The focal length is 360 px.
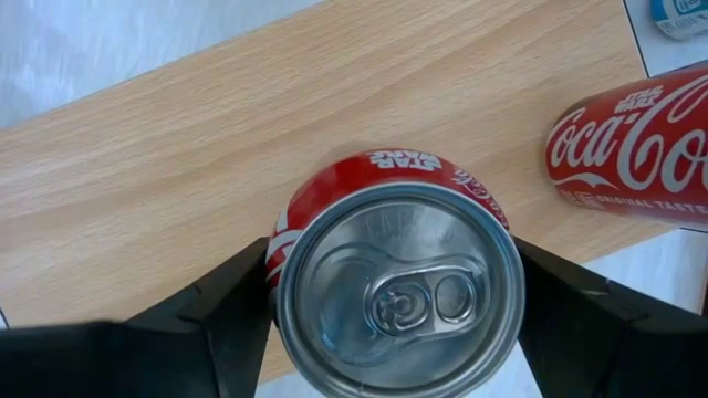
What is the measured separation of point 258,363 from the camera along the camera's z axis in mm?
84

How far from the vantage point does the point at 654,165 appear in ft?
0.458

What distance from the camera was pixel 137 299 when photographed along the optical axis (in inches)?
8.40

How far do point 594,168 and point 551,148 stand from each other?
0.036 meters

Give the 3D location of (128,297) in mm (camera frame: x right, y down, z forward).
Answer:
(-133, 59, 213)

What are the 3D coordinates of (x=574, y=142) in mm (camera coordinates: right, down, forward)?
(118, -30, 186)

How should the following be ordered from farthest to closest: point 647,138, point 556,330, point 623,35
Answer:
1. point 623,35
2. point 647,138
3. point 556,330

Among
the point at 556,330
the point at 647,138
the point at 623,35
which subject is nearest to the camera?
the point at 556,330

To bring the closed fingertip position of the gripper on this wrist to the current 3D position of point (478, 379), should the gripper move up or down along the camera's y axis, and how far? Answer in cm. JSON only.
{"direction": "down", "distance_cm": 2.4}

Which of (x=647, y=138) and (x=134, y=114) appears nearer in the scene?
(x=647, y=138)

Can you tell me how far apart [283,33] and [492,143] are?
0.446ft

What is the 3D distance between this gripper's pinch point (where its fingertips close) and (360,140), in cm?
11.2

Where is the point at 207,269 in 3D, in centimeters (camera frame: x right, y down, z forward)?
(-8.5, 4.1, 21.3)

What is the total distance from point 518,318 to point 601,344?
0.061 feet

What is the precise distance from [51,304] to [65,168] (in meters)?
0.083

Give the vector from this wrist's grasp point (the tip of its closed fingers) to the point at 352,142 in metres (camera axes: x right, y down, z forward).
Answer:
(-0.009, -0.052, 0.099)

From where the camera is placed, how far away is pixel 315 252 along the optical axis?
8.0 cm

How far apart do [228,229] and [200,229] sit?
0.054 ft

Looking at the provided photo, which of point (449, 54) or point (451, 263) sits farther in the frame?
point (449, 54)

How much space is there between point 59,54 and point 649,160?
0.353 metres

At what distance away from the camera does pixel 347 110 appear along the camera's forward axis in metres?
0.207

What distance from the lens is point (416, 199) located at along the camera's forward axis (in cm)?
8.0

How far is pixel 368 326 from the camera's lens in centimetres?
8.2

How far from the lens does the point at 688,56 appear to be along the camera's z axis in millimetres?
251

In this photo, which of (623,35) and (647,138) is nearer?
(647,138)

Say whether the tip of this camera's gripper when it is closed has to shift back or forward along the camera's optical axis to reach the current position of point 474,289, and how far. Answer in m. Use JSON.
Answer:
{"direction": "back", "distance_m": 0.026}

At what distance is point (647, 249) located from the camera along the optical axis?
0.259 m
